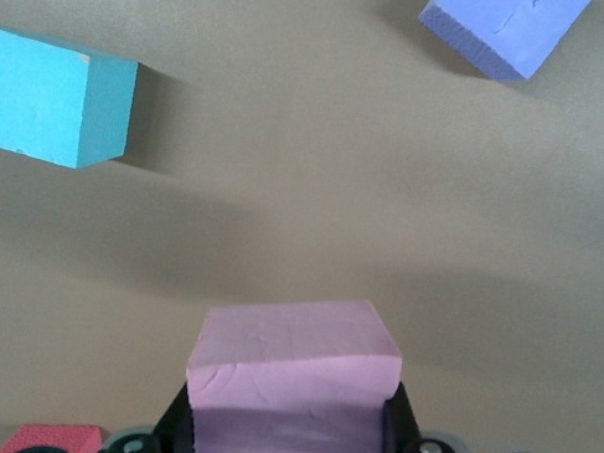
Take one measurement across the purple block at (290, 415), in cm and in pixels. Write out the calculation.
Real size: about 5.4 cm
Edge pixels: (194, 415), (381, 415)
Apparent size = 381 - 194 = 187 px
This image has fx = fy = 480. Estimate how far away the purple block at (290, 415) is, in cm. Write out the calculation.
Distance = focal length * real size / apparent size = 480 * 5.4 / 187 = 13.9 cm
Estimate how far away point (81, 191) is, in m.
0.315
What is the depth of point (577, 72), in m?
0.286
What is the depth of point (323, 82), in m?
0.292
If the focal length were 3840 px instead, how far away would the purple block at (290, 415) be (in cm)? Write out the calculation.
Distance = focal length * real size / apparent size = 3840 * 5.4 / 187 = 110.9 cm
